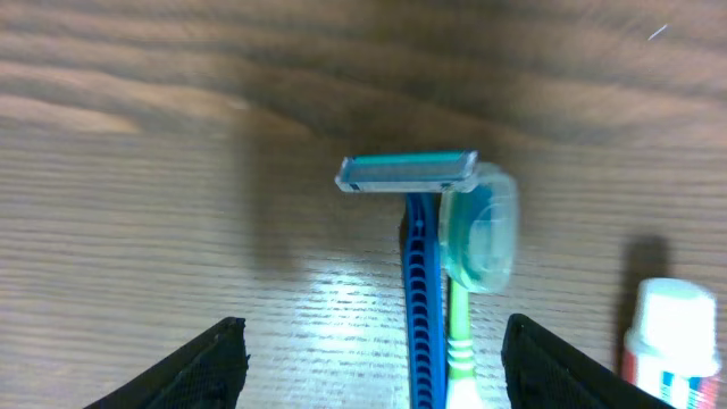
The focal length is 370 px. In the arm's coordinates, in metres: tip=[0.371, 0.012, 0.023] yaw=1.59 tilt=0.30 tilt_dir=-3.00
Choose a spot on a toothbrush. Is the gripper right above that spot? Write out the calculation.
Toothbrush: at (462, 361)
Spot straight below the gripper: (366, 284)
Error right in the image ≈ 0.034 m
Error up in the image ≈ -0.027 m
Image right, in the arm's axes = (cos(yaw), sin(yaw)) = (cos(1.59), sin(1.59)) = (-0.019, 1.000)
Image up, in the arm's axes = (-sin(yaw), cos(yaw)) = (-1.000, -0.019)
Move = error right × image right + error up × image up = 0.034 × (-0.019, 1.000) + (-0.027) × (-1.000, -0.019) = (0.026, 0.035) m
Goal = tip + move = (0.371, 0.012) + (0.026, 0.035) = (0.397, 0.047) m
Length of the move = √(0.026² + 0.035²) = 0.044 m
Lined up (within 0.02 m)? 0.044 ≥ 0.02, so no
